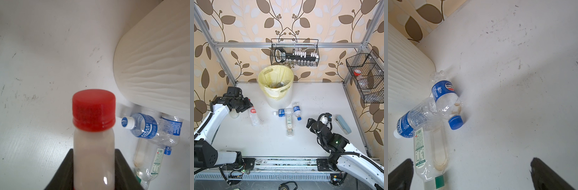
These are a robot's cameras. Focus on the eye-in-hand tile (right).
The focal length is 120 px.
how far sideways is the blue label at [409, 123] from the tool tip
0.167 meters to the left

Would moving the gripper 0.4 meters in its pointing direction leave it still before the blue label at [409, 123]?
no

